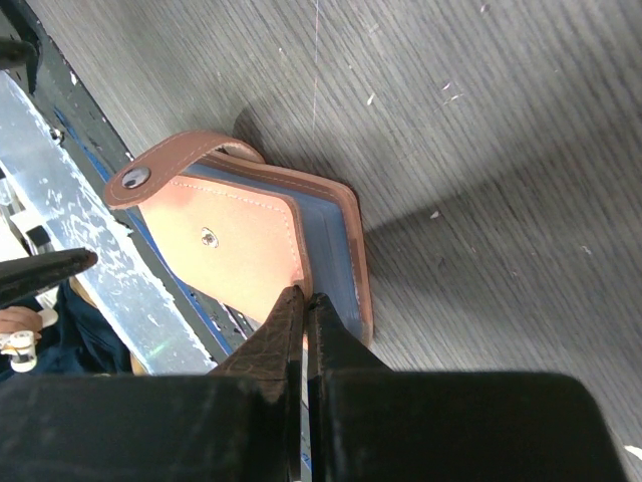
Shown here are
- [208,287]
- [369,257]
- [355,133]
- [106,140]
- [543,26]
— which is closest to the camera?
[543,26]

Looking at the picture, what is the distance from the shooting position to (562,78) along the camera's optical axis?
0.079 m

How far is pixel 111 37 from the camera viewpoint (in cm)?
19.2

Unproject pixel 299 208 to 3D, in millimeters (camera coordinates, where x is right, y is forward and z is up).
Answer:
(-6, 124, 9)

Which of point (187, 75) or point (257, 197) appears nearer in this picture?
point (257, 197)

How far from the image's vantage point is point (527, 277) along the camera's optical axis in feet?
0.350

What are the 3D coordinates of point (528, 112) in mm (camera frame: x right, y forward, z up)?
(41, 86, 25)

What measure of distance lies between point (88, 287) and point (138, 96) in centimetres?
54.6

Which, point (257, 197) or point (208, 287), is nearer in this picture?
point (257, 197)

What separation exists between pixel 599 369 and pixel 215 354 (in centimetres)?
28.8

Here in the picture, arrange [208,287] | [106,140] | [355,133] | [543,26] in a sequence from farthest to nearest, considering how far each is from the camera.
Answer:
[106,140] > [208,287] > [355,133] > [543,26]

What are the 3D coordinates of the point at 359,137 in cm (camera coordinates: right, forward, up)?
(1.1, 12.1, 2.9)

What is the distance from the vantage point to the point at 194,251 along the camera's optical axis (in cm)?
17.6

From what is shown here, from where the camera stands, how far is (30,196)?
592 mm

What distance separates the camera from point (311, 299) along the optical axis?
5.22 inches

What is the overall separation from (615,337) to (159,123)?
194mm

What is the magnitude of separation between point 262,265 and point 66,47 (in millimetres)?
185

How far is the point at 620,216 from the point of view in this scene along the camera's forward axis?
84mm

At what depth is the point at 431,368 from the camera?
0.155 m

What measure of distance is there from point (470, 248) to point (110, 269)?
17.05 inches

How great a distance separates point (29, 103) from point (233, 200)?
0.302 m

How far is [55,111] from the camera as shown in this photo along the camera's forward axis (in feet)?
0.984

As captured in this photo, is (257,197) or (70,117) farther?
(70,117)
